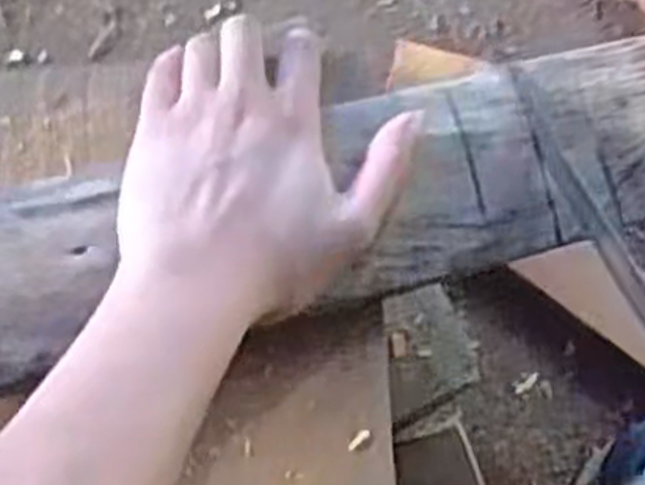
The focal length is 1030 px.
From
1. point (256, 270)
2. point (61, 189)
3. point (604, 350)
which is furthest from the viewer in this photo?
point (604, 350)

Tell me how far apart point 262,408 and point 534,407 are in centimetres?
29.0

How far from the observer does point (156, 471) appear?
0.922 ft

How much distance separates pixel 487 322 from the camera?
673mm

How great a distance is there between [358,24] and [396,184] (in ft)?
1.136

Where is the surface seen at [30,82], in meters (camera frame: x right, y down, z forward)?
(-0.131, -0.071, 0.465)

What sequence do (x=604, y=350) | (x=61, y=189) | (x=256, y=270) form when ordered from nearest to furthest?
(x=256, y=270), (x=61, y=189), (x=604, y=350)

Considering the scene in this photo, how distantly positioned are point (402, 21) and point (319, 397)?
0.384 meters

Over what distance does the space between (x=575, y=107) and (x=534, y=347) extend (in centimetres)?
26.7

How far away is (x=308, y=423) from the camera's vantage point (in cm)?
42.8

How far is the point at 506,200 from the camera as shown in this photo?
0.427 meters

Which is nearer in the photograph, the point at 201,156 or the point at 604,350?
the point at 201,156

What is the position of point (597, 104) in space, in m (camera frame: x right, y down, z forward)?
(0.113, -0.056, 0.438)

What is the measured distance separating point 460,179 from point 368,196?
4.8cm

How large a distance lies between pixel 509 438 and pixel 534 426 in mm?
18

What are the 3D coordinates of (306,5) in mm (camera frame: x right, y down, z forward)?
(-12, -165, 744)

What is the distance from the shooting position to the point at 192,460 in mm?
425

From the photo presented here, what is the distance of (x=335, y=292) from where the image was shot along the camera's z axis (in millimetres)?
409

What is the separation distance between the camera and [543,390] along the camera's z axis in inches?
26.31

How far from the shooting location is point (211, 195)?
381 mm

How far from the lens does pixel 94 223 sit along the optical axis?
1.344ft

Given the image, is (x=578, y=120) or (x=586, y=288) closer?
(x=578, y=120)

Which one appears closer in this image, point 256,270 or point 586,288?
point 256,270
